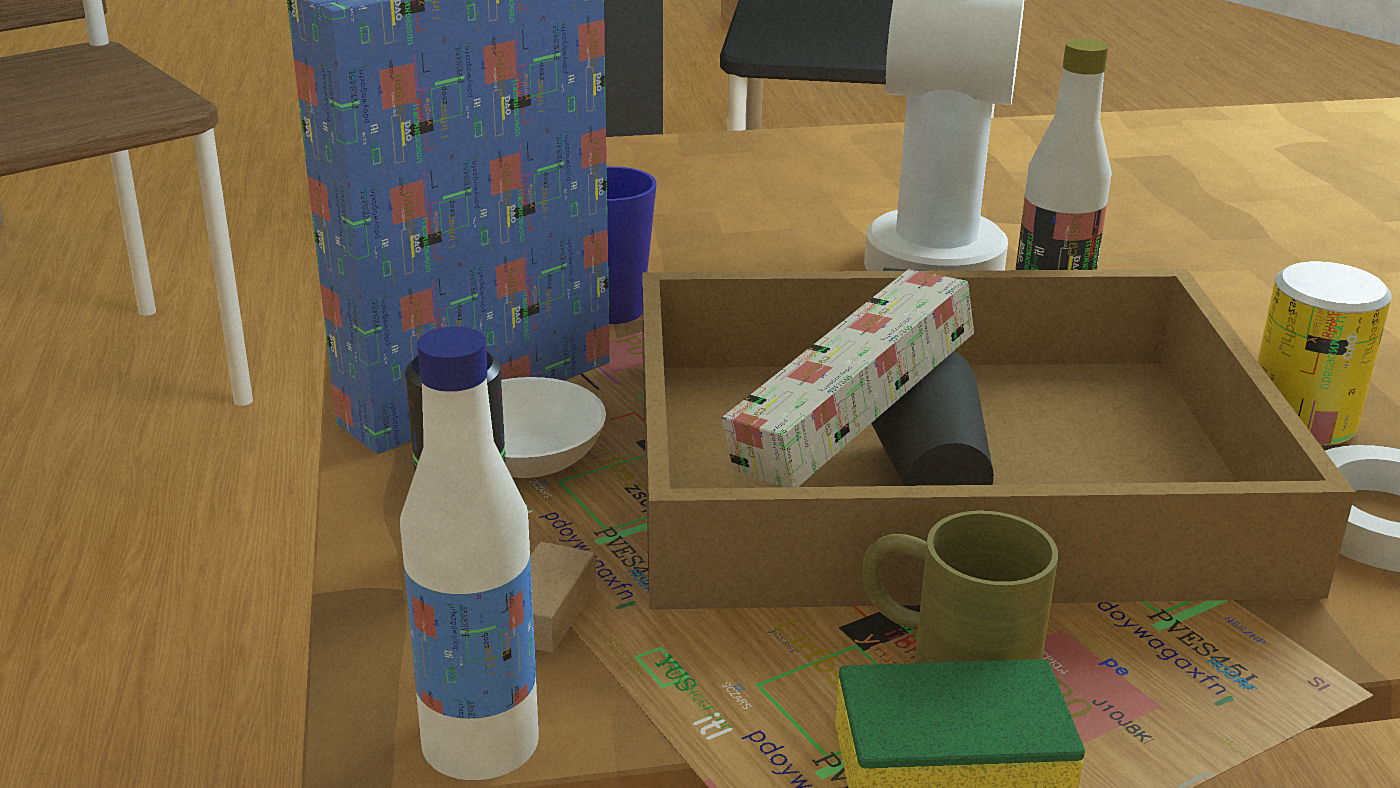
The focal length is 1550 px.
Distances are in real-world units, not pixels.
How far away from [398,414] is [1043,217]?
48.6 cm

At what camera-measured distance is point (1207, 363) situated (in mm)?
1069

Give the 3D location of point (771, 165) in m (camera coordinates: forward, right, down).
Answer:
(1.521, 0.070, -0.224)

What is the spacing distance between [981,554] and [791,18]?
6.036ft

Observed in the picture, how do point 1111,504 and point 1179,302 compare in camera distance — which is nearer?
point 1111,504

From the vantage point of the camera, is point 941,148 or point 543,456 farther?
point 941,148

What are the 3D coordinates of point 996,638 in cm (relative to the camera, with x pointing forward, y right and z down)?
(80.0, 15.3, 12.6)

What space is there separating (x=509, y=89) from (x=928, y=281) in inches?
11.72

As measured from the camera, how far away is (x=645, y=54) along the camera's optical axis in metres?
2.36

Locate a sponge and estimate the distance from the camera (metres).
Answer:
(956, 726), 0.754 metres

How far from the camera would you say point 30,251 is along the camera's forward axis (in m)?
2.81

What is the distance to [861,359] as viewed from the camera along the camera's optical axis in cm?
93.8

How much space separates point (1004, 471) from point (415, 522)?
458 mm

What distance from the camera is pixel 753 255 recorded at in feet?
4.37

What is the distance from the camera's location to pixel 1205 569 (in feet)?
2.95

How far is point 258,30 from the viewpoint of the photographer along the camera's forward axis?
403.7cm

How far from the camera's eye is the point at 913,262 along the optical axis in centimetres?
125.1

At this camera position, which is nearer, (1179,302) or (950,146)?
(1179,302)

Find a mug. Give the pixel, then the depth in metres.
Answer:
(969, 603), 0.794 metres
